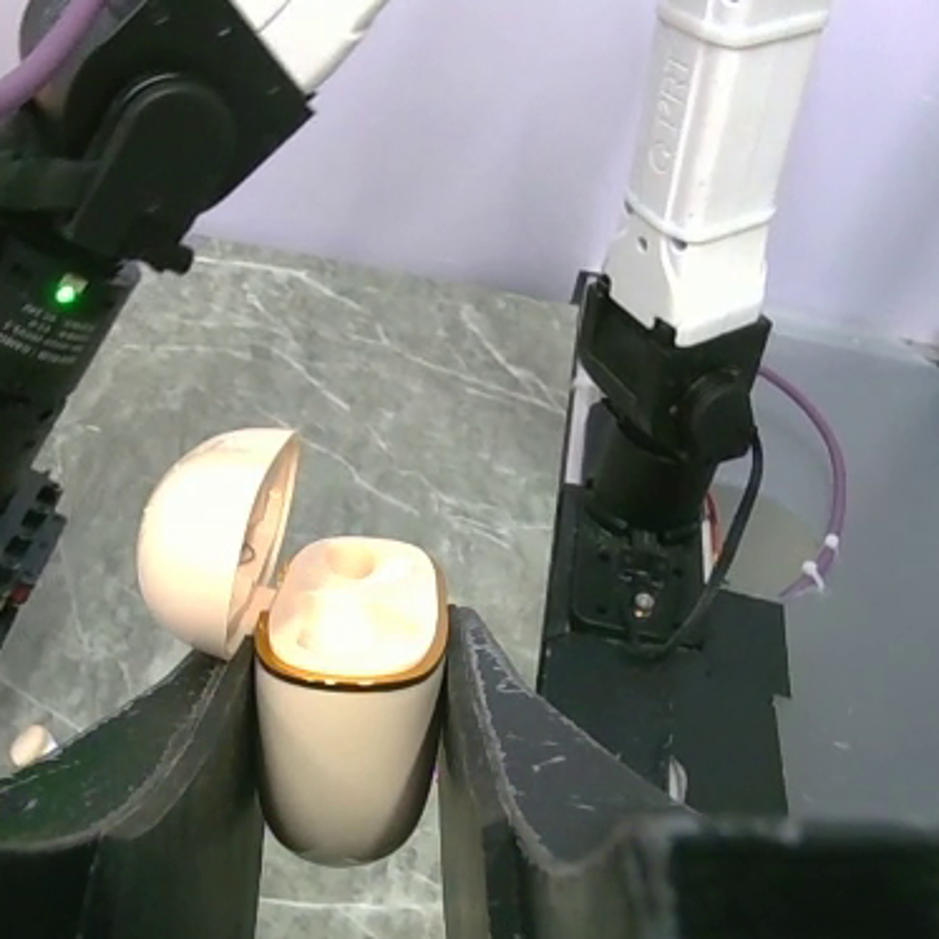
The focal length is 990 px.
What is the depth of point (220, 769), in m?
0.099
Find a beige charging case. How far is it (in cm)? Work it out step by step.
Pixel: (346, 623)
Opposite edges: (213, 441), (420, 813)
Span in pixels = √((420 - 213)² + (813 - 441)²) = 426 px
True span ≈ 5.1 cm
Distance = focal length × true span / span in pixels = 990 × 5.1 / 426 = 11.9 cm
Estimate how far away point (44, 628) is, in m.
0.471
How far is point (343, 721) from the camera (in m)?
0.108
